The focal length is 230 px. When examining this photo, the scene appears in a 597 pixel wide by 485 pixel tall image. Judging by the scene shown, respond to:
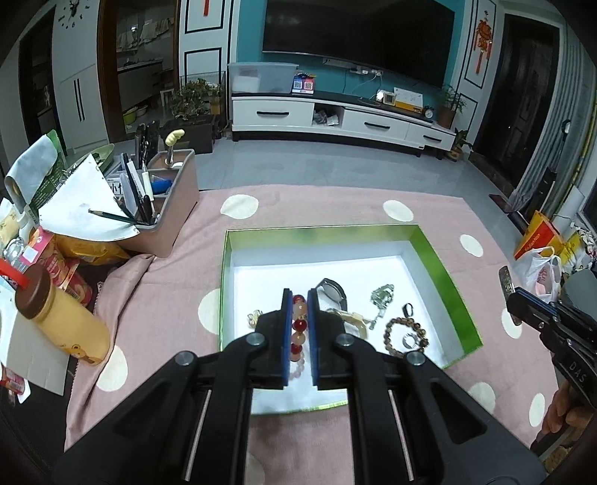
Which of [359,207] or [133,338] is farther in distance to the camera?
[359,207]

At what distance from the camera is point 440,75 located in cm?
145.5

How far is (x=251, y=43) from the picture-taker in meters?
1.30

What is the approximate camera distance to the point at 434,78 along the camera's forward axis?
4.868 ft

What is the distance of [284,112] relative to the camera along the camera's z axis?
150.3cm

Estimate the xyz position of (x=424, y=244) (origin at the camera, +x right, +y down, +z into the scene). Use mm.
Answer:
(184, 11, 298)

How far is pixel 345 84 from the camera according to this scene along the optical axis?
64.40 inches

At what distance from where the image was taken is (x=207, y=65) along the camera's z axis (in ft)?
4.47

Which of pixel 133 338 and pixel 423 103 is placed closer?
pixel 133 338

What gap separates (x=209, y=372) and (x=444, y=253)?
0.45m

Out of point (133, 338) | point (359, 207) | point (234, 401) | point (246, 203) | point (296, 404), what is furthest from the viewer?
point (359, 207)

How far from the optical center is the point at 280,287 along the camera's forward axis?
301mm

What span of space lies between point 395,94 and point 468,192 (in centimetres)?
109.3

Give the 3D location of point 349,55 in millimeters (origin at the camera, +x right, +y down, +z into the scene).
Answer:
(412, -1462, 1397)

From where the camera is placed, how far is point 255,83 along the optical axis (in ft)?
4.39

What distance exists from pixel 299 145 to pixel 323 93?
0.49 metres

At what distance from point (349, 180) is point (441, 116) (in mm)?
1418

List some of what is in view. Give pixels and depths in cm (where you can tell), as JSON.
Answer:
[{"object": "brown bead bracelet", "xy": [405, 334]}, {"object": "shallow green-sided box", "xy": [444, 276], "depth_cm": 25.5}, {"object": "green stone pendant", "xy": [383, 297], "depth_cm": 29.5}]
